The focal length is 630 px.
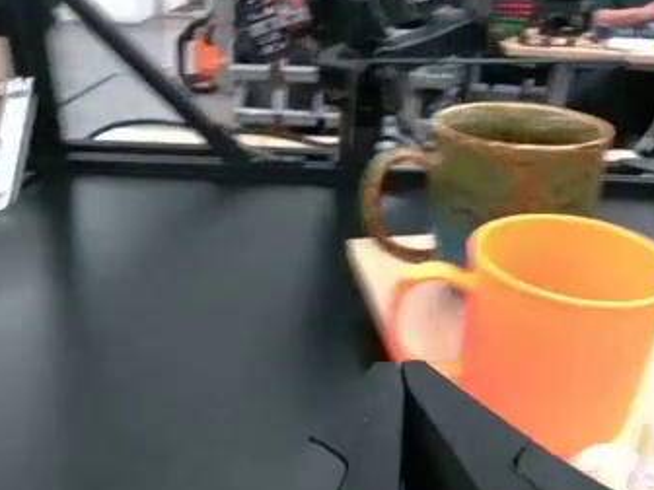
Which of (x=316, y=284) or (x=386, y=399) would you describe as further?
(x=316, y=284)

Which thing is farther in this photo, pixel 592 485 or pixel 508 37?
pixel 508 37

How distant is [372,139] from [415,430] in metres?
0.646

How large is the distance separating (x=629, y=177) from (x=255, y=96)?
5.462ft

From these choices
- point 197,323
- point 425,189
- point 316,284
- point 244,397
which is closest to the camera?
point 244,397

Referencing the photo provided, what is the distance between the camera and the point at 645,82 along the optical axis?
8.896 feet

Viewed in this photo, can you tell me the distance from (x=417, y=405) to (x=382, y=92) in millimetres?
616

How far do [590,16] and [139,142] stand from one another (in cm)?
232.2

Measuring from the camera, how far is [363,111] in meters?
0.689

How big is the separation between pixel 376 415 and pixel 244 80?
222.8cm

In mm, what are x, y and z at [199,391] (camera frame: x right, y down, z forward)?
(-79, 91, 385)

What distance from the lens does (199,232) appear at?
0.589m

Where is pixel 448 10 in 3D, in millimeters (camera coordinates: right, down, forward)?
(100, -192, 527)

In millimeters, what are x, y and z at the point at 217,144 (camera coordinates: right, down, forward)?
(-124, -112, 719)

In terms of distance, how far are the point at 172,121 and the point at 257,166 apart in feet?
0.637

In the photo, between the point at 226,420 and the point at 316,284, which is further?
the point at 316,284

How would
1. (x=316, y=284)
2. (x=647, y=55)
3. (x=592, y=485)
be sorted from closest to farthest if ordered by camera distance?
(x=592, y=485), (x=316, y=284), (x=647, y=55)

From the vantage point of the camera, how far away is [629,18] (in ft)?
8.069

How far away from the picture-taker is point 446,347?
1.190 feet

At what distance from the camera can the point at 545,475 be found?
0.210 ft

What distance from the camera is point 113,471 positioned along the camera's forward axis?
323 millimetres

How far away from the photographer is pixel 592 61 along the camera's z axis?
2.126m

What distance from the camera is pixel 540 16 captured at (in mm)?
2697
